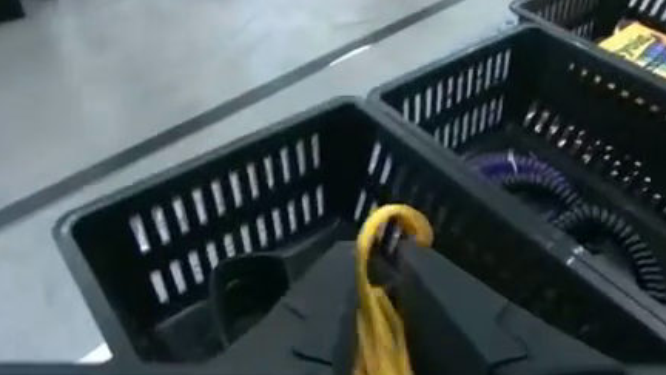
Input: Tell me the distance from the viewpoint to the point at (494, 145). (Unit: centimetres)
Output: 26.9 cm.
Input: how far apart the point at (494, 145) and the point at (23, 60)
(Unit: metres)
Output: 2.151 m.
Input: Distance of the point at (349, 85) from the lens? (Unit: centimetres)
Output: 184.7 cm.
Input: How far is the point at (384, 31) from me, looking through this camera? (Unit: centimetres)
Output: 213.1 cm.
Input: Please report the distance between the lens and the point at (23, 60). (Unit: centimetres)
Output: 192.2 cm.
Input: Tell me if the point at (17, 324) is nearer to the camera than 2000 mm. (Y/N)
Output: Y.
